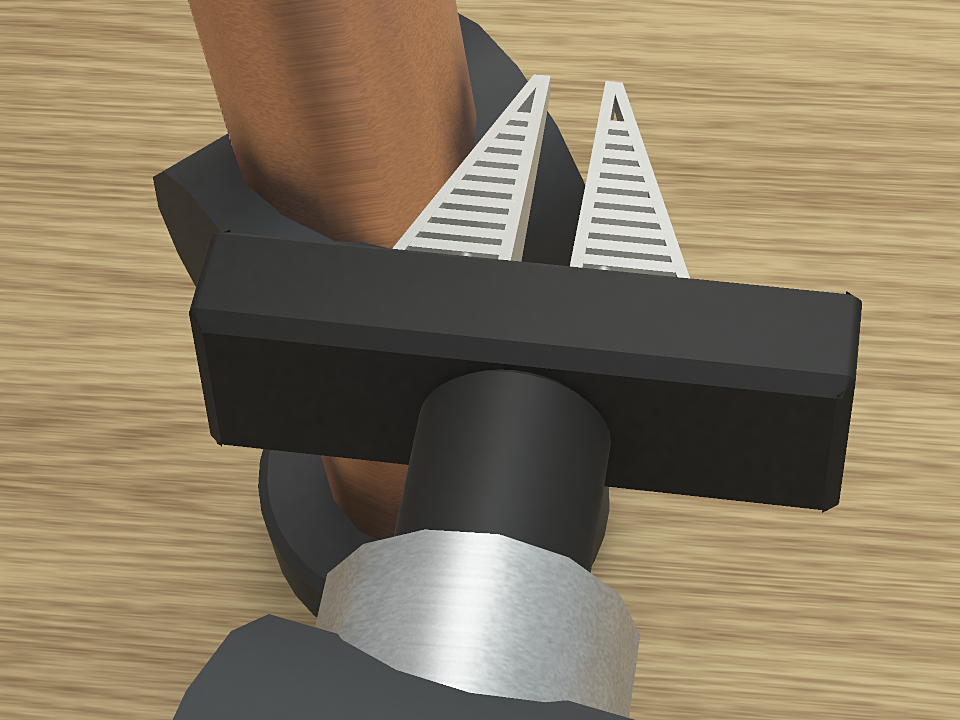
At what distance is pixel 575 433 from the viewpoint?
618 millimetres

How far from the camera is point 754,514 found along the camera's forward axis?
98.1 centimetres

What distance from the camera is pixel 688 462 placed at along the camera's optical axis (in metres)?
0.644

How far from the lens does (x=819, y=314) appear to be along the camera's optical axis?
62.6 cm

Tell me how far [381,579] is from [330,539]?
37.8 centimetres

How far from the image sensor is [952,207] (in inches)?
41.33

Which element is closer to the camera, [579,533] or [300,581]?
[579,533]

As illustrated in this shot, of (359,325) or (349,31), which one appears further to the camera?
(349,31)

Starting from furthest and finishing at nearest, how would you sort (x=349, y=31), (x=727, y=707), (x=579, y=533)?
(x=727, y=707) > (x=349, y=31) > (x=579, y=533)

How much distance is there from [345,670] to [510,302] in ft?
0.385

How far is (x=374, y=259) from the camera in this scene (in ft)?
2.102

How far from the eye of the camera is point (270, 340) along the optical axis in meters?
0.632

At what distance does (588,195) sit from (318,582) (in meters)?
0.308

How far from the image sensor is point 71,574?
997 millimetres

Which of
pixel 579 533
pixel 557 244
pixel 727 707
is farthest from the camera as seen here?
pixel 727 707

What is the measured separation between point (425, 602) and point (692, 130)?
546 millimetres

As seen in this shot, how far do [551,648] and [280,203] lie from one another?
0.845 ft

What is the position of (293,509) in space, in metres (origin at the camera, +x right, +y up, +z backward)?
(-0.068, -0.055, -0.962)

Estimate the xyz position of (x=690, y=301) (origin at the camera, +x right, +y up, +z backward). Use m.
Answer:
(0.050, 0.014, -0.630)

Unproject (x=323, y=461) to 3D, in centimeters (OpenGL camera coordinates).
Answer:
(-5.6, -3.6, -93.9)

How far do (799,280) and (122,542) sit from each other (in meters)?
0.283

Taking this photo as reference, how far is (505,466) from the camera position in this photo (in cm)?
60.5

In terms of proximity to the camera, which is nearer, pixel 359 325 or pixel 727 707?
pixel 359 325
